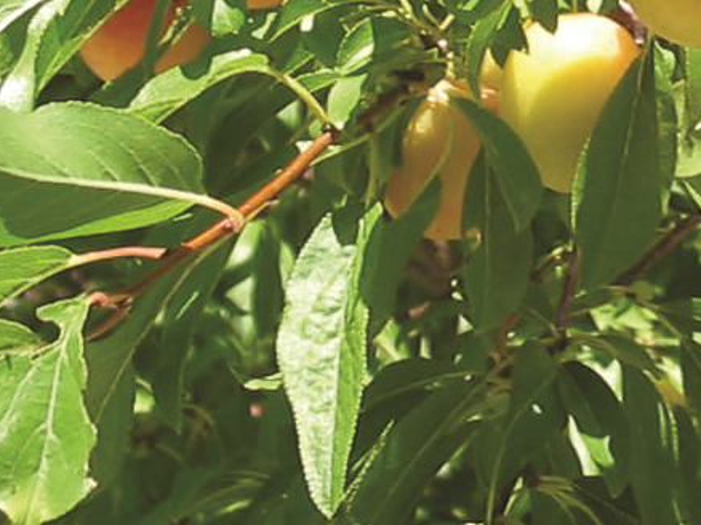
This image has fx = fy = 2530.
distance camera to the green leaf at <325, 349>: 20.6in
distance camera to the surface at <146, 160>: 20.3in
distance camera to the surface at <584, 122>: 21.5in
distance camera to the surface at <354, 34>: 21.7in
distance camera to the surface at <359, 52>: 21.7in
d(the surface at <354, 34>, the green leaf at <325, 349>): 2.8in
real distance the surface at <359, 52> to the surface at <584, 122>: 2.0in
